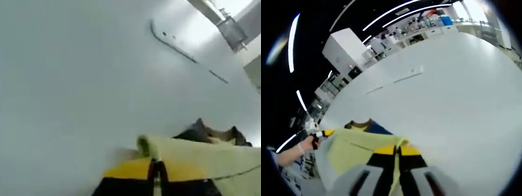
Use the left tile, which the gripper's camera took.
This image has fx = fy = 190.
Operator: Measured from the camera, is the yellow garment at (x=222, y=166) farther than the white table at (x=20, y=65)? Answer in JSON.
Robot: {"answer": true}
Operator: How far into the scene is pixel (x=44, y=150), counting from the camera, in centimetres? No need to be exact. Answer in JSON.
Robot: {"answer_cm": 12}
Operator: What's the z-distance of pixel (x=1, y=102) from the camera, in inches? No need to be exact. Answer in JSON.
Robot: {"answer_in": 5}
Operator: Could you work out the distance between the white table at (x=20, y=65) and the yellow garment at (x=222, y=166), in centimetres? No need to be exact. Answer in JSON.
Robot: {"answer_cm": 23}
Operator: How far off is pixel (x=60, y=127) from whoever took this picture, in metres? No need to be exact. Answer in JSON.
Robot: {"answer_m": 0.14}
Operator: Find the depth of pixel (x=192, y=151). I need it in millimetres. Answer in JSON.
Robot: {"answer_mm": 175}
